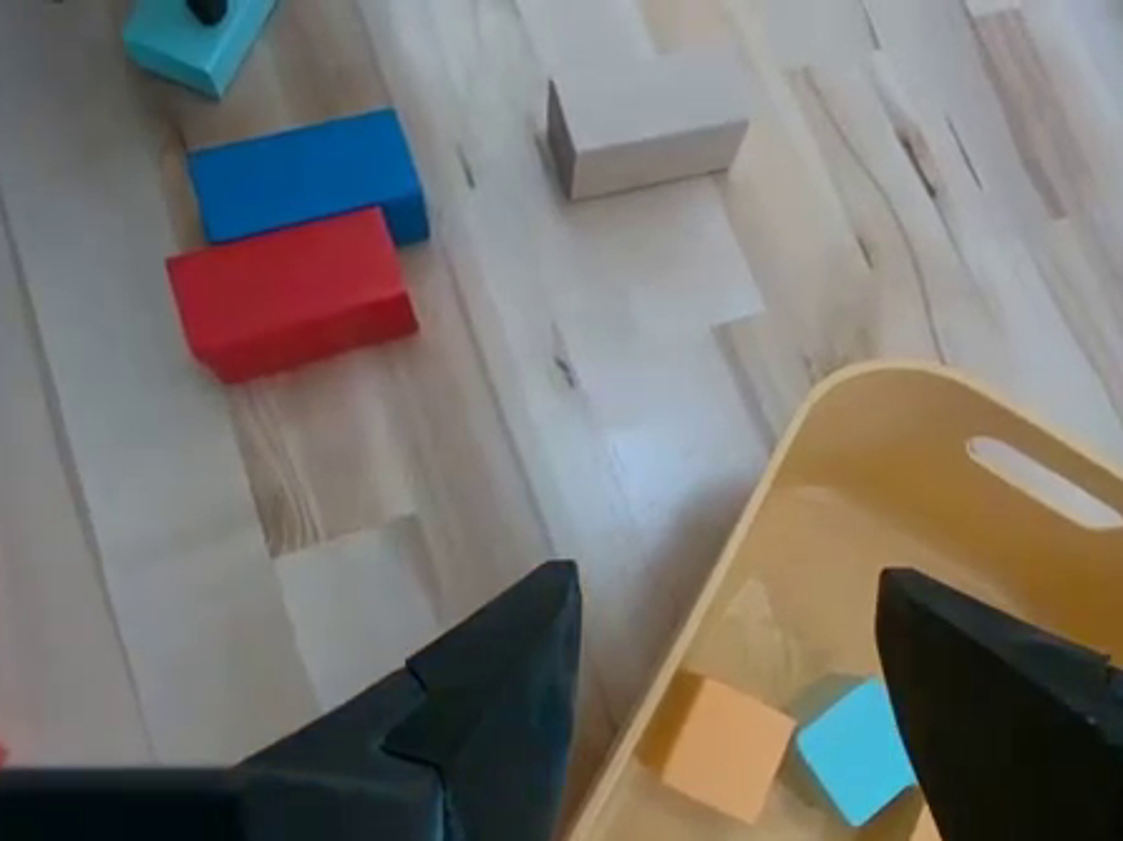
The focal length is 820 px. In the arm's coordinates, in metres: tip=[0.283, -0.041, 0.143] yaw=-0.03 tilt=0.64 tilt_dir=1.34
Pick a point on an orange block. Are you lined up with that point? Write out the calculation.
Orange block: pixel (723, 741)
Spot straight below the gripper: (623, 643)
Offset right in the image ~ 0.025 m
Offset up in the image ~ -0.026 m
Image right, in the arm's axes = (cos(yaw), sin(yaw)) = (cos(-0.03), sin(-0.03)) = (1.000, -0.030)
Image up, in the arm's axes = (-sin(yaw), cos(yaw)) = (0.030, 1.000)
Move = offset right * image right + offset up * image up = 0.025 * (1.000, -0.030) + (-0.026) * (0.030, 1.000) = (0.024, -0.027) m
Goal = tip + move = (0.283, -0.041) + (0.024, -0.027) = (0.307, -0.068) m
Length of the move = sqrt(0.024**2 + (-0.027)**2) = 0.036 m
Lined up (within 0.02 m)? 0.036 >= 0.02, so no
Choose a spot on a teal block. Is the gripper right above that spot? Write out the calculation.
Teal block: pixel (862, 746)
Spot straight below the gripper: (623, 643)
Offset right in the image ~ 0.064 m
Offset up in the image ~ -0.028 m
Image right, in the arm's axes = (cos(yaw), sin(yaw)) = (cos(-0.03), sin(-0.03)) = (1.000, -0.030)
Image up, in the arm's axes = (-sin(yaw), cos(yaw)) = (0.030, 1.000)
Move = offset right * image right + offset up * image up = 0.064 * (1.000, -0.030) + (-0.028) * (0.030, 1.000) = (0.063, -0.030) m
Goal = tip + move = (0.283, -0.041) + (0.063, -0.030) = (0.346, -0.071) m
Length of the move = sqrt(0.063**2 + (-0.030)**2) = 0.070 m
Lined up (within 0.02 m)? 0.070 >= 0.02, so no
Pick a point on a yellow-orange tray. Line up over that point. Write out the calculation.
Yellow-orange tray: pixel (1101, 540)
Spot straight below the gripper: (623, 643)
Offset right in the image ~ 0.127 m
Offset up in the image ~ 0.027 m
Image right, in the arm's axes = (cos(yaw), sin(yaw)) = (cos(-0.03), sin(-0.03)) = (1.000, -0.030)
Image up, in the arm's axes = (-sin(yaw), cos(yaw)) = (0.030, 1.000)
Move = offset right * image right + offset up * image up = 0.127 * (1.000, -0.030) + 0.027 * (0.030, 1.000) = (0.128, 0.023) m
Goal = tip + move = (0.283, -0.041) + (0.128, 0.023) = (0.411, -0.018) m
Length of the move = sqrt(0.128**2 + 0.023**2) = 0.130 m
Lined up before the move (within 0.02 m)? 0.130 >= 0.02, so no
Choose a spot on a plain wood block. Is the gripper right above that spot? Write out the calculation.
Plain wood block: pixel (643, 127)
Spot straight below the gripper: (623, 643)
Offset right in the image ~ 0.000 m
Offset up in the image ~ 0.158 m
Image right, in the arm's axes = (cos(yaw), sin(yaw)) = (cos(-0.03), sin(-0.03)) = (1.000, -0.030)
Image up, in the arm's axes = (-sin(yaw), cos(yaw)) = (0.030, 1.000)
Move = offset right * image right + offset up * image up = 0.000 * (1.000, -0.030) + 0.158 * (0.030, 1.000) = (0.005, 0.158) m
Goal = tip + move = (0.283, -0.041) + (0.005, 0.158) = (0.288, 0.117) m
Length of the move = sqrt(0.005**2 + 0.158**2) = 0.158 m
Lined up (within 0.02 m)? 0.158 >= 0.02, so no
